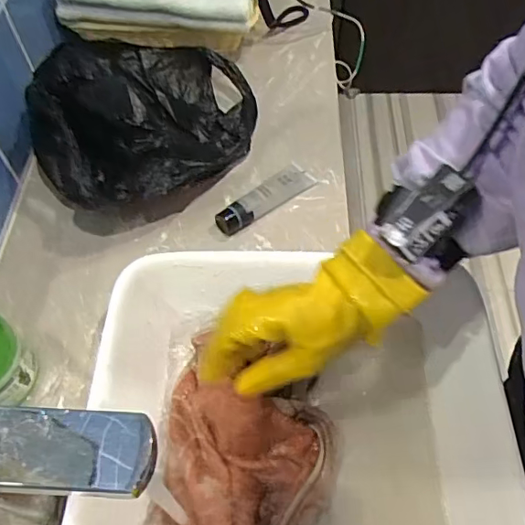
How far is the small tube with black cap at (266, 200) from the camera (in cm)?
65.7
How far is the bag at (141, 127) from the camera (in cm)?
66.7
